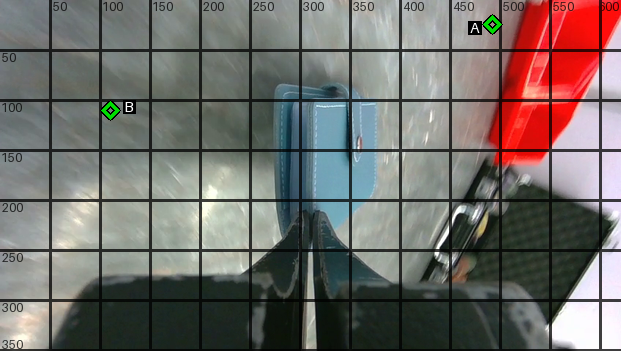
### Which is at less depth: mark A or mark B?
mark B

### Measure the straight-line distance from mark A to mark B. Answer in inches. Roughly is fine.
15

